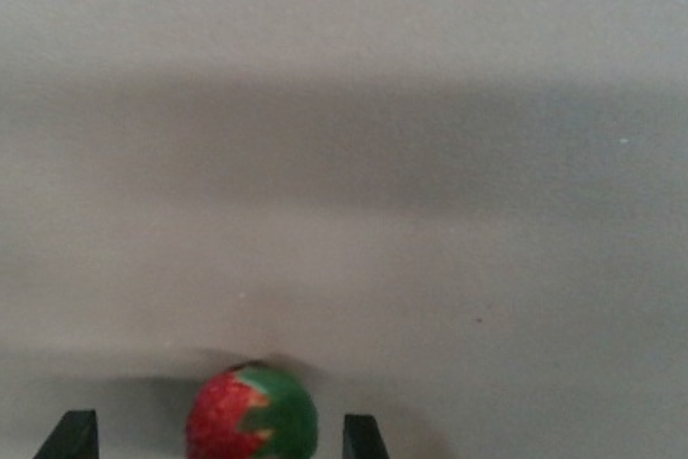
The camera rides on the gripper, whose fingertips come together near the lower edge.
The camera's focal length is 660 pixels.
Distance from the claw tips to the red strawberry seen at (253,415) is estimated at 16 millimetres.
